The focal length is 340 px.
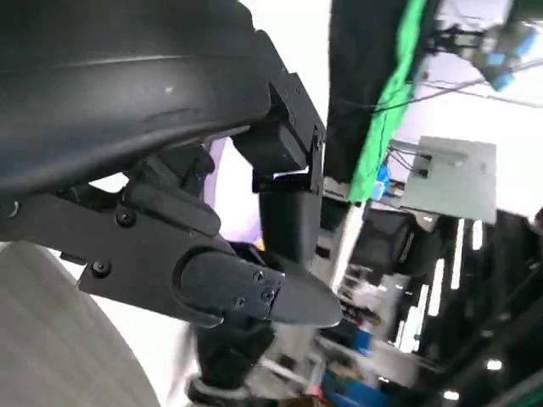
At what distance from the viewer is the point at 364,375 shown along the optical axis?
4.764 metres

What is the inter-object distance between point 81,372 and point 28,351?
331 millimetres

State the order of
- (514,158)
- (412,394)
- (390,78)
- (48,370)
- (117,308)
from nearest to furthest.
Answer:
(117,308), (390,78), (48,370), (514,158), (412,394)

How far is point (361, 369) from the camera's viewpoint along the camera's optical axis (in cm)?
480.6

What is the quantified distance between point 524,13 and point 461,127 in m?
1.187

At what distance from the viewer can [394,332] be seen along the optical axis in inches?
195.12

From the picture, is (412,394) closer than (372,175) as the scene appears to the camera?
No

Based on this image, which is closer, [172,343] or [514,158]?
[172,343]

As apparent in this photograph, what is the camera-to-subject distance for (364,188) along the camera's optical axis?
108.8 cm

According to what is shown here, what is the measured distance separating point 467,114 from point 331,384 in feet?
13.794

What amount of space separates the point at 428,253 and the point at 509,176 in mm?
718

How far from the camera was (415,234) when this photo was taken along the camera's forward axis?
2.104 metres

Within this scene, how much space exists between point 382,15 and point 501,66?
0.802 metres

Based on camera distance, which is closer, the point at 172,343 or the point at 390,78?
the point at 172,343

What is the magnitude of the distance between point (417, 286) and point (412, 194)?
13.804 feet

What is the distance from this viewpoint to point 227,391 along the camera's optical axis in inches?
14.58

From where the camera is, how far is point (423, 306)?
501.5 centimetres

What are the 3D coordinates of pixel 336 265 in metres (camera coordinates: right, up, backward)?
(0.269, -0.274, -1.496)

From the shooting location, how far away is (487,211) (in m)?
1.287

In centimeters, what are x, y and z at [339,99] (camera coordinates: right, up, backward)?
(16.3, 27.1, -85.6)

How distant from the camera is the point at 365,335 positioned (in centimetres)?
498.3

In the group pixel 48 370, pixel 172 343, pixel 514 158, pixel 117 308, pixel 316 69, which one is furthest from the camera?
pixel 514 158

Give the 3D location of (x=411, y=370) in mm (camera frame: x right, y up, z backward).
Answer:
(1914, -2368, -4696)
